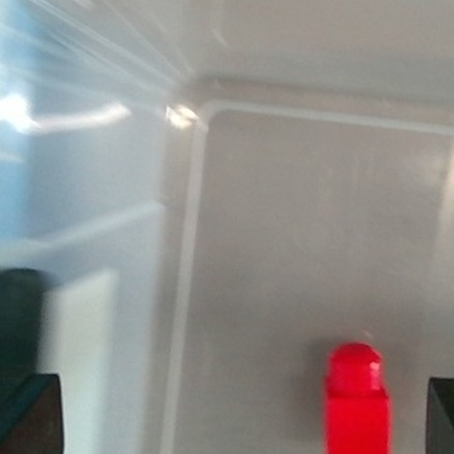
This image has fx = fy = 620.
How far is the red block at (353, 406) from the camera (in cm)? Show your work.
Actual span ≈ 3.2 cm
Endpoints: (325, 406), (390, 406)
Span in pixels = 390 - 325 = 65 px
Distance from the camera = focal length * actual span / span in pixels = 620 * 3.2 / 65 = 30.5 cm
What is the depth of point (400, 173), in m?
0.334
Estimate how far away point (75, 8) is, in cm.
19.2
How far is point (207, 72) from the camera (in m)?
0.327
